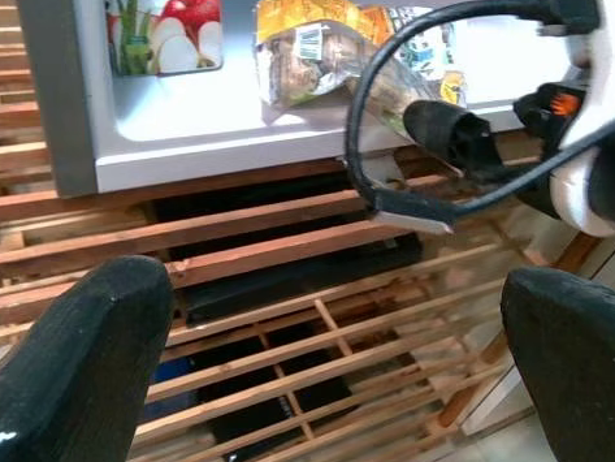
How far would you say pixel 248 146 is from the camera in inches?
12.57

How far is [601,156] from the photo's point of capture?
216 millimetres

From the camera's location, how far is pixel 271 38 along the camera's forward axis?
1.082 ft

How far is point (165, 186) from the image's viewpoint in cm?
32.4

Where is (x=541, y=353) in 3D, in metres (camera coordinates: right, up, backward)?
(0.039, -0.021, -0.089)

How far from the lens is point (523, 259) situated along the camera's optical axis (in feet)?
2.04

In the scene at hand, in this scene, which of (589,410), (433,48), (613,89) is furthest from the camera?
(433,48)

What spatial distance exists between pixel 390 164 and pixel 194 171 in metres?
0.14

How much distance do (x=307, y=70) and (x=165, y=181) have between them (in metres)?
0.11

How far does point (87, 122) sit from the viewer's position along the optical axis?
0.26m

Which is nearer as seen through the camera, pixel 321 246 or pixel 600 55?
pixel 600 55

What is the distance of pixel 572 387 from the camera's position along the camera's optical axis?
0.261 feet

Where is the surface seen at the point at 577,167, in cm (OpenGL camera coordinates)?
(11.4, 2.7, -22.2)

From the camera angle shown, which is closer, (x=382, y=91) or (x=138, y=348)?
(x=138, y=348)

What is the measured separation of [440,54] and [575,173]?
18.3 cm

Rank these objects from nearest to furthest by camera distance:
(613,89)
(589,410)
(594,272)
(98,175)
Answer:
(589,410)
(613,89)
(98,175)
(594,272)

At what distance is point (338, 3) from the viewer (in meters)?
0.35

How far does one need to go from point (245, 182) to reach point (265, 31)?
0.322 ft

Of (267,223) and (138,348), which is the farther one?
(267,223)

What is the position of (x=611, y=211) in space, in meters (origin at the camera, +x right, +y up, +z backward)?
(0.125, 0.008, -0.217)

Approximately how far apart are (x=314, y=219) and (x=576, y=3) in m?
0.21

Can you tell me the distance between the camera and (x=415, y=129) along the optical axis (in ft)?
1.01

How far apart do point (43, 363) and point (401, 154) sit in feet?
1.11
